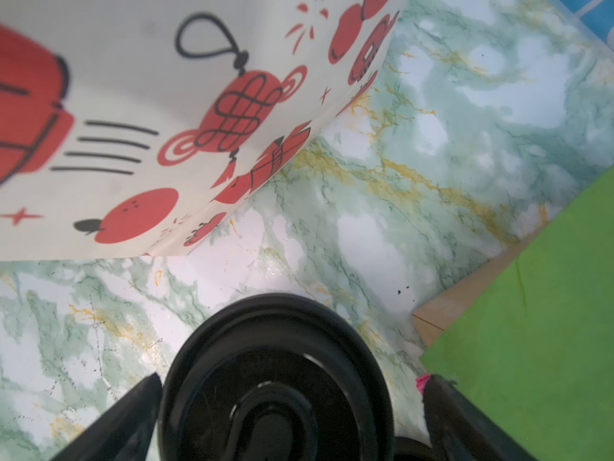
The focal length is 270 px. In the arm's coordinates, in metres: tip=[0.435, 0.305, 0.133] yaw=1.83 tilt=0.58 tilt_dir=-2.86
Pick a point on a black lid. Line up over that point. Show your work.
Black lid: pixel (278, 412)
Spot straight below the gripper: (287, 389)
Error right in the image ≈ -0.003 m
Error up in the image ≈ -0.003 m
Image right, in the arm's axes = (cos(yaw), sin(yaw)) = (cos(1.83), sin(1.83)) = (-0.256, 0.967)
Image up, in the arm's axes = (-sin(yaw), cos(yaw)) = (-0.967, -0.256)
Move = error right · image right + error up · image up = -0.003 · (-0.256, 0.967) + (-0.003) · (-0.967, -0.256) = (0.004, -0.002) m
Goal = tip + move = (0.435, 0.305) + (0.004, -0.002) = (0.439, 0.303) m
Distance to move = √(0.004² + (-0.002)²) = 0.004 m
Lined up to begin with (within 0.02 m)? 0.004 < 0.02, so yes
